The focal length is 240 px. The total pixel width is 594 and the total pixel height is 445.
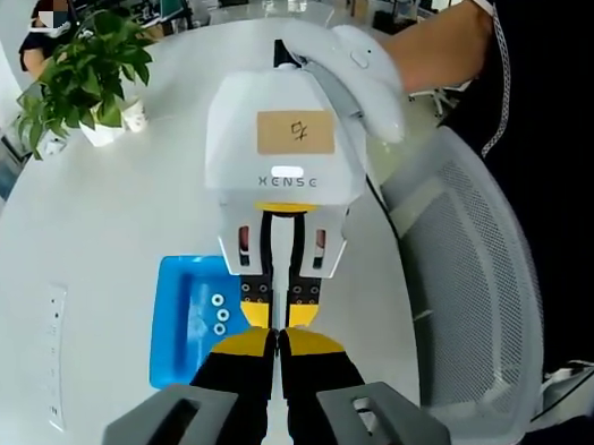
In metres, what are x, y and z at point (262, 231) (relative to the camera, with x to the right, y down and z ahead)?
(-0.022, 0.006, 0.154)

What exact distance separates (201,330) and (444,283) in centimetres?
33.6

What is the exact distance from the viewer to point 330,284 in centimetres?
31.0

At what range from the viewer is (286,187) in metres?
0.07

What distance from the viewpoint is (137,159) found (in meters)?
0.42

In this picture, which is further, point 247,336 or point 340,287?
point 340,287

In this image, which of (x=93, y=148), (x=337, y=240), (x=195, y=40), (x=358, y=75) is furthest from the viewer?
(x=195, y=40)

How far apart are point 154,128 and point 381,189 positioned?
528 mm

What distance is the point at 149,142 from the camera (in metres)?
0.45

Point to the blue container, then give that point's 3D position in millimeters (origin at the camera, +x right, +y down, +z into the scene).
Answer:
(175, 334), at (-154, 147, 256)

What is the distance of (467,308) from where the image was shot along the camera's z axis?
0.786ft

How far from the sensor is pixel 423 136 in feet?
5.31

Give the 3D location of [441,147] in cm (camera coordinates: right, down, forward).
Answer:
(21.5, -10.8, 29.5)

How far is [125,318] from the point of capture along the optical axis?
262 mm

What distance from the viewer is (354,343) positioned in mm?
270

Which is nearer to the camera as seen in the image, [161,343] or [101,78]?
[161,343]

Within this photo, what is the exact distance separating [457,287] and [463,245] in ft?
0.19

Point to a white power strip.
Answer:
[53,357]

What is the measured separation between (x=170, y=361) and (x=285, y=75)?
315mm
